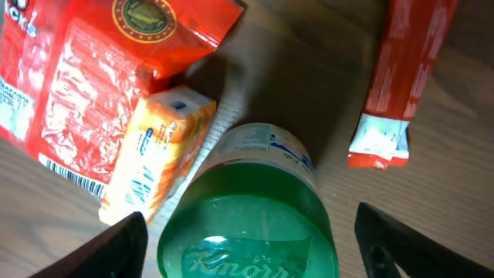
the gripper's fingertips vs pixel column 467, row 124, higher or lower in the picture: lower
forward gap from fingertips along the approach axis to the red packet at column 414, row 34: 61 mm
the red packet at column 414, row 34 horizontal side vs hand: right
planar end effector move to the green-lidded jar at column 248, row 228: right by 1 mm, then up by 11 mm
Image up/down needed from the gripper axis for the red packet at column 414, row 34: up
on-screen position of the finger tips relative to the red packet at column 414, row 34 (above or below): below
